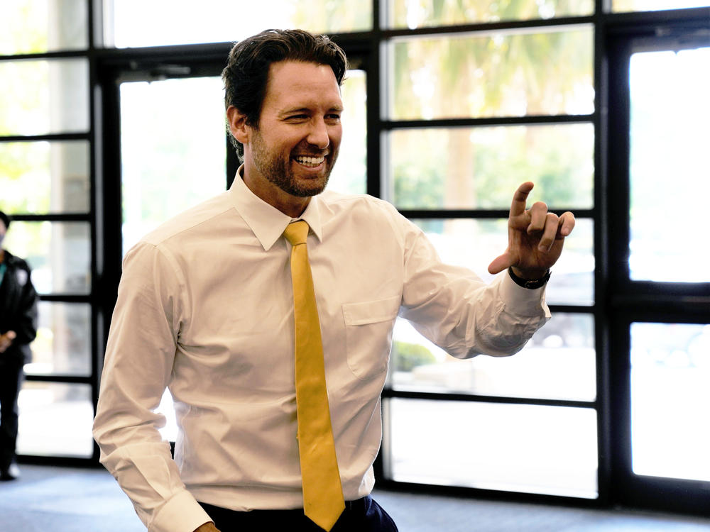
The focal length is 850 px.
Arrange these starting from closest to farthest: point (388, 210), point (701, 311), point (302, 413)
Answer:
1. point (302, 413)
2. point (388, 210)
3. point (701, 311)

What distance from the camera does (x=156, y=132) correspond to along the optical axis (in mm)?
4797

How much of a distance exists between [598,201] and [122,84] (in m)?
2.71

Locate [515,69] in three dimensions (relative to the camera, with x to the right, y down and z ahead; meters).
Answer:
(0.77, -0.95, 4.07)

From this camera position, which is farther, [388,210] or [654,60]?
[654,60]

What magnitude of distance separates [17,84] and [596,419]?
3.70m

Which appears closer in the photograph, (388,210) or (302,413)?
(302,413)

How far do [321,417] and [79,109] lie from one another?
3.89 m

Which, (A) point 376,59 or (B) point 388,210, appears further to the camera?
(A) point 376,59

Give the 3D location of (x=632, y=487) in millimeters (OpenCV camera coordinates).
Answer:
(1317, 1052, 4016)

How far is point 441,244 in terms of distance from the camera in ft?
14.1

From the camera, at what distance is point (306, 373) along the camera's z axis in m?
1.47

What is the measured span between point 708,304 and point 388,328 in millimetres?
2683

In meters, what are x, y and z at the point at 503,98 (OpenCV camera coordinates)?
(0.72, -0.81, 4.11)

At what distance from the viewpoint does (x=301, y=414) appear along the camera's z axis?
1.46 metres

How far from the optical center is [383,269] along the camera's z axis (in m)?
1.64

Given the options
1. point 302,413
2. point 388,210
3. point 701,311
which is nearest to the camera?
point 302,413

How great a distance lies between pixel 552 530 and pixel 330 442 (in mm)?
2573

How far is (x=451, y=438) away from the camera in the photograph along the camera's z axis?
4.28 m

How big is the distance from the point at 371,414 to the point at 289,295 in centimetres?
28

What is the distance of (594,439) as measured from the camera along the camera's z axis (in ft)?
13.2

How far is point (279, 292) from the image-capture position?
1.53 meters

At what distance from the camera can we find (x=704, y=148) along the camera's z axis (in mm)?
3893
